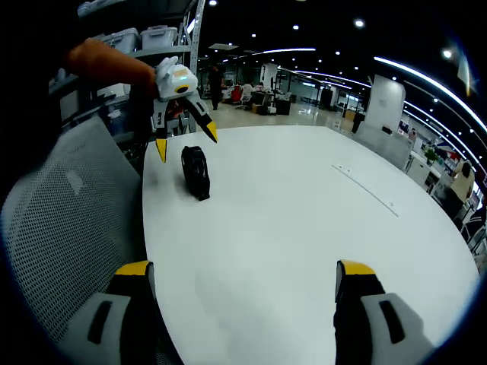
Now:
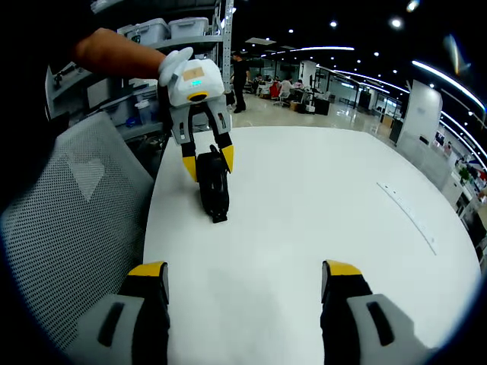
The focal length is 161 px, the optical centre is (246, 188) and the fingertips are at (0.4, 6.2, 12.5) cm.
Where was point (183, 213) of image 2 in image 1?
[169, 208]
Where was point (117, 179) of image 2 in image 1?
[108, 180]
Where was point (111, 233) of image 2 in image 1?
[103, 232]
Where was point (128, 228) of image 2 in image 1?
[118, 227]
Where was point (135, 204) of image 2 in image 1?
[123, 204]
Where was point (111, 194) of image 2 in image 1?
[102, 194]
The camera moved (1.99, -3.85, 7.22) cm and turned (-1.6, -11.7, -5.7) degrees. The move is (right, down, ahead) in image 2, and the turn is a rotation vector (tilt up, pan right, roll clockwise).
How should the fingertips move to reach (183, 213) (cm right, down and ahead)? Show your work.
Same point in image 1: (169, 208)
Lens distortion: too large to triangulate
Depth: about 26.3 cm
Right of the camera: about -10.9 cm
Down from the camera: about 4.3 cm
Offset = (right, down, depth) - fingertips = (-10.9, 4.3, 26.3) - (0.4, 6.2, 12.5) = (-11.3, -1.9, 13.8) cm
Would closing now pinch that exact spot? no
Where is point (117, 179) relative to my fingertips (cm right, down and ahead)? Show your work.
Same point in image 1: (108, 180)
Lens distortion: too large to triangulate
Depth: about 22.4 cm
Right of the camera: about -23.4 cm
Down from the camera: about -1.6 cm
Offset = (right, down, depth) - fingertips = (-23.4, -1.6, 22.4) - (0.4, 6.2, 12.5) = (-23.8, -7.8, 9.9) cm
Would closing now pinch that exact spot? no
